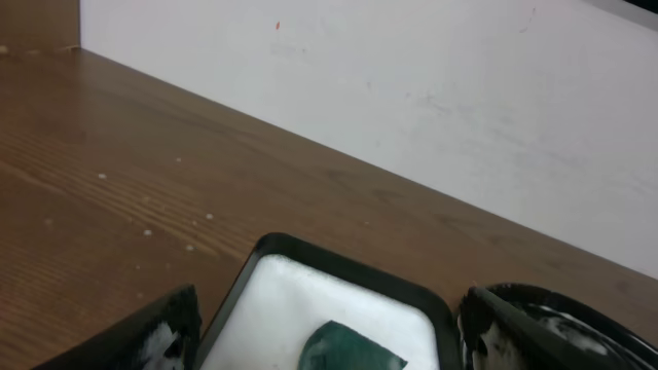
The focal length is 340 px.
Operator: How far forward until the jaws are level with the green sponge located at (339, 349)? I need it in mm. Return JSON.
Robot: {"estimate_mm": 94}
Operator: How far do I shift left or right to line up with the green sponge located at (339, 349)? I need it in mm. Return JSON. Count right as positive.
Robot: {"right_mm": 7}
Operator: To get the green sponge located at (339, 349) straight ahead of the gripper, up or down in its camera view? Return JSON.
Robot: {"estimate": "down"}
